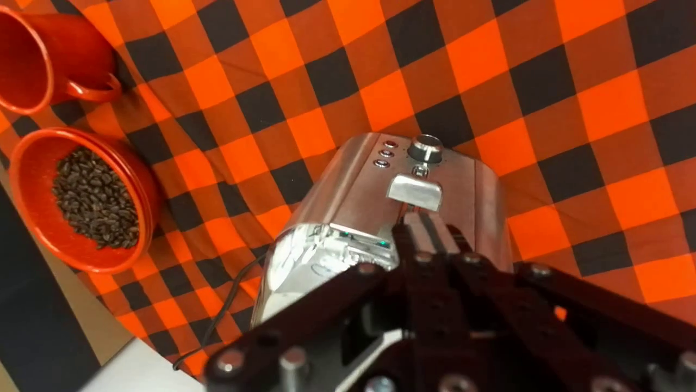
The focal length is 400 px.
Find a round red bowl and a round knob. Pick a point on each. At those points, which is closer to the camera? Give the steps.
Round red bowl: pixel (47, 145), depth ≈ 41.2 cm
Round knob: pixel (426, 145), depth ≈ 30.2 cm
Depths: 30.2 < 41.2
Answer: round knob
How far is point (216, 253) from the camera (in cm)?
46.1
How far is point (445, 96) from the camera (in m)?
0.34
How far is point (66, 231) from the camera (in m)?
0.46
